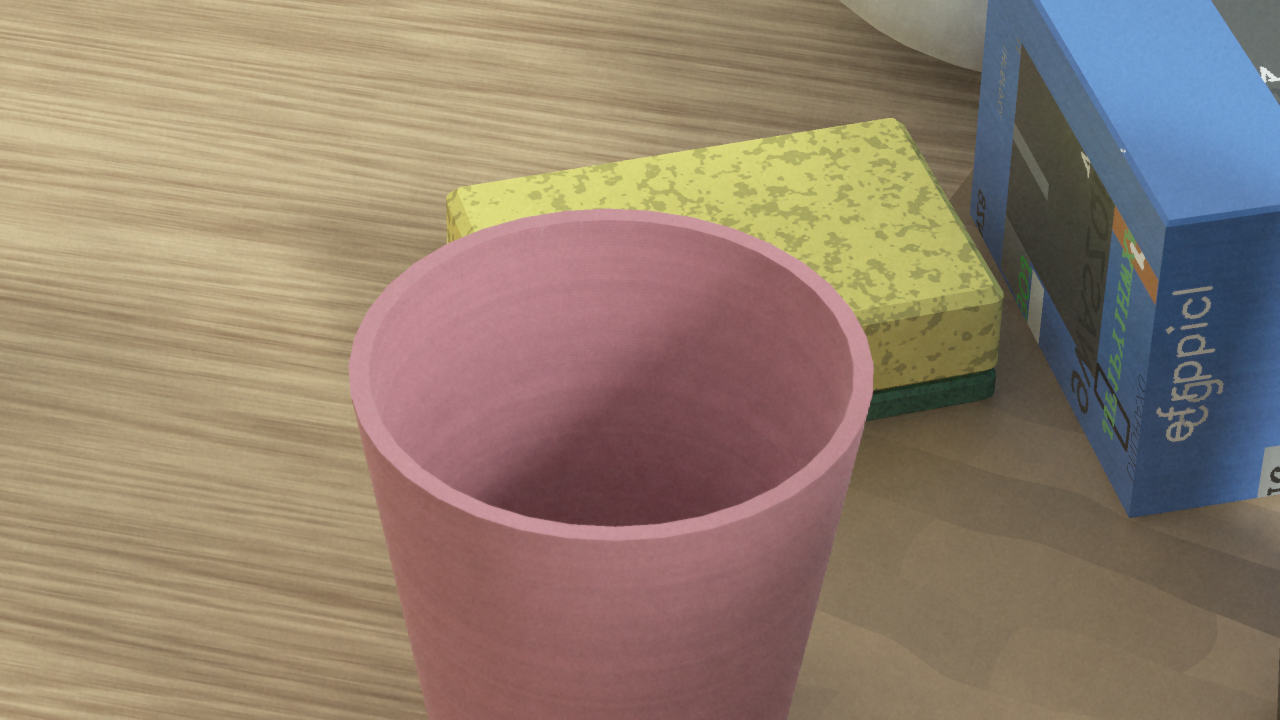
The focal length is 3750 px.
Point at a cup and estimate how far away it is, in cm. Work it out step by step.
Pixel: (612, 431)
Edge pixels: (367, 464), (853, 464)
Size in the image = 853 - 367 = 486 px
Physical size: about 7.2 cm
Depth = focal length * physical size / size in the image = 3750 * 7.2 / 486 = 55.6 cm
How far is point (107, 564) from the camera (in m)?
0.651
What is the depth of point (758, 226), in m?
0.685
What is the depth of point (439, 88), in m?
0.764
